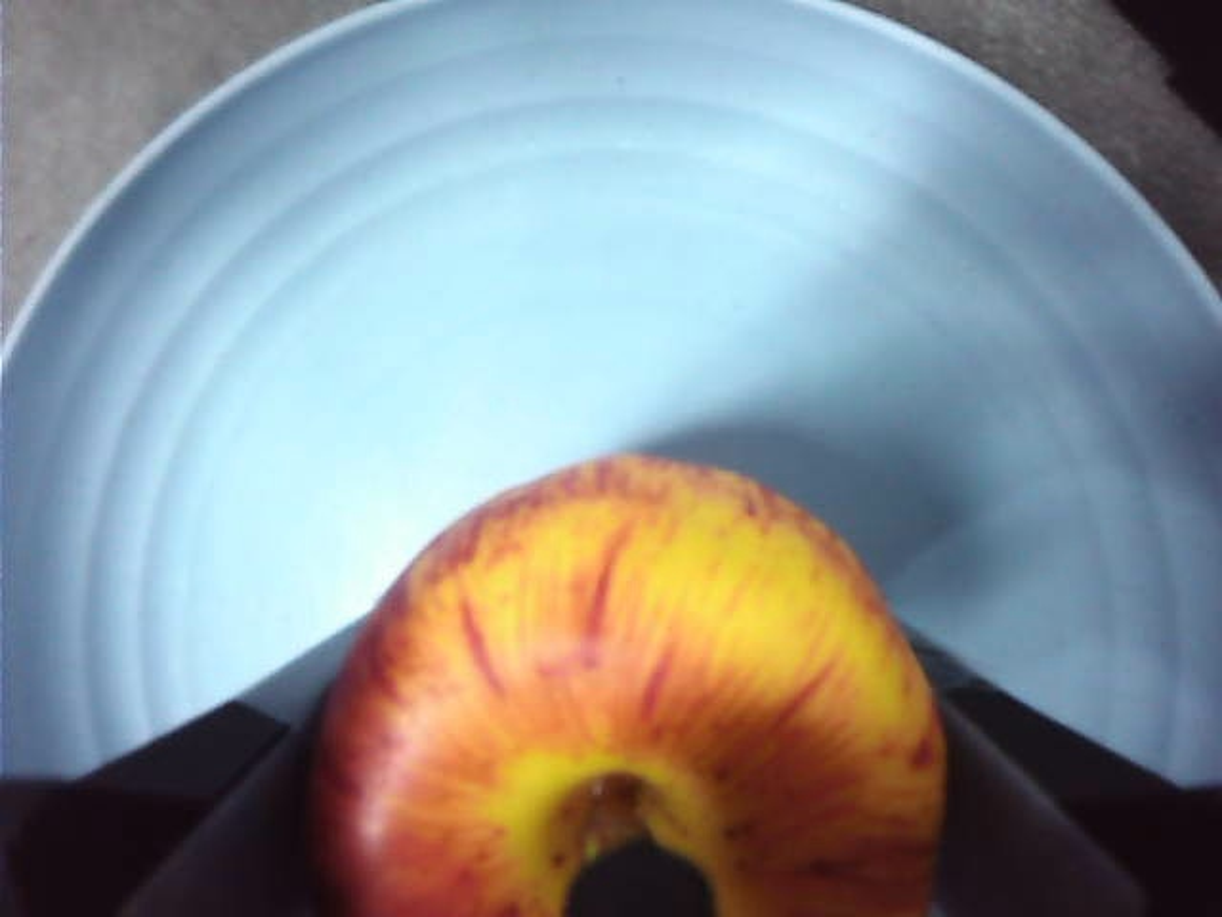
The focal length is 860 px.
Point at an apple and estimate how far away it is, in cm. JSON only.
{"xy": [638, 650], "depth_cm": 7.4}
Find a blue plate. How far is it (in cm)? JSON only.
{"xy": [464, 249], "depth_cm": 13.7}
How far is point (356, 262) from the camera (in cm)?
13.7
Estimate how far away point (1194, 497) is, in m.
0.121
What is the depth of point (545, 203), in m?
0.136
